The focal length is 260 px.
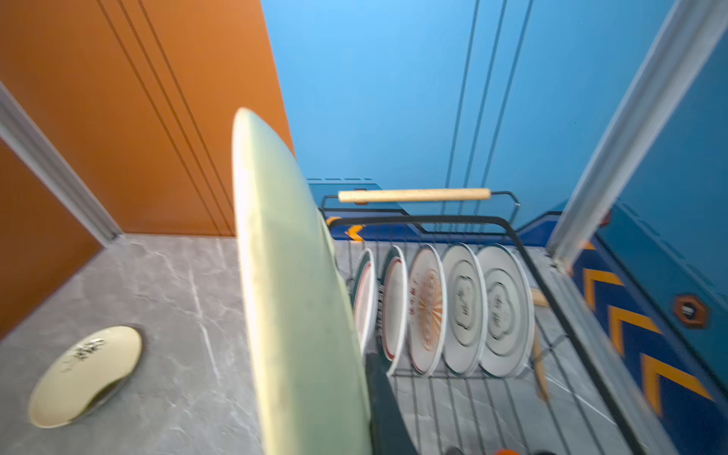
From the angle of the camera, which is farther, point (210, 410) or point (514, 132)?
point (514, 132)

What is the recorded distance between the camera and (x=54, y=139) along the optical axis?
23.47 inches

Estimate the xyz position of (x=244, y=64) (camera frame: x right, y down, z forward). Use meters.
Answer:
(-0.196, -0.259, 0.452)

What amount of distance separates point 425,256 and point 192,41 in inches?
20.67

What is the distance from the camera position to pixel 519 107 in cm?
43.7

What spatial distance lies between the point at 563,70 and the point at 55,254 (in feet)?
3.75

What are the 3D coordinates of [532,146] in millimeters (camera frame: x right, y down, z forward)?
(330, -129, 474)

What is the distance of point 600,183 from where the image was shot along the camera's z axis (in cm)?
47.1

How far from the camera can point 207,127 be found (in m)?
0.53

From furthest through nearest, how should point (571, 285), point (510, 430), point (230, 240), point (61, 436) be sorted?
point (230, 240), point (571, 285), point (61, 436), point (510, 430)

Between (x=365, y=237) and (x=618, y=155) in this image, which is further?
(x=365, y=237)

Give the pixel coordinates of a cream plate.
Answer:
[300,295]

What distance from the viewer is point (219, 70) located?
1.518 ft

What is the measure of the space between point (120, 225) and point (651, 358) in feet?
4.00

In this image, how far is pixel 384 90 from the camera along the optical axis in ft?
1.48

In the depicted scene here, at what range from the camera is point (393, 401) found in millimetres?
70

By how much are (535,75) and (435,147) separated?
0.592ft

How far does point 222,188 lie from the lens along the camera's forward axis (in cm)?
62.4
